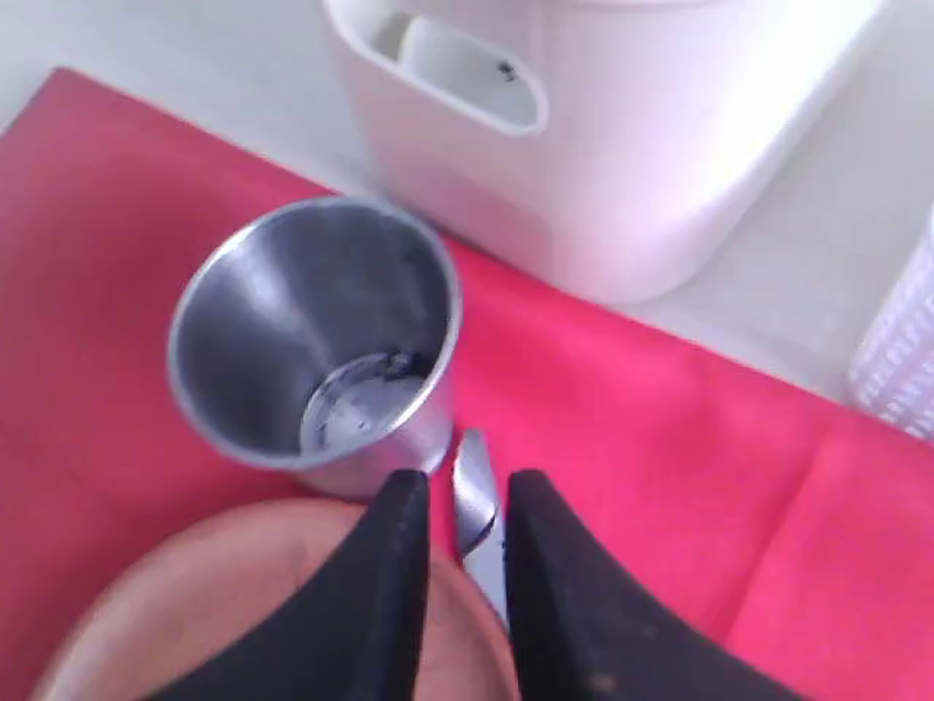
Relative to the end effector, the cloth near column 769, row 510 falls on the right.
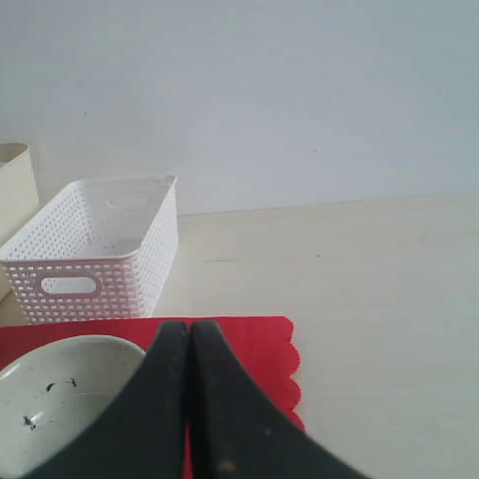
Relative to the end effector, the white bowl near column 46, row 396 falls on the left.
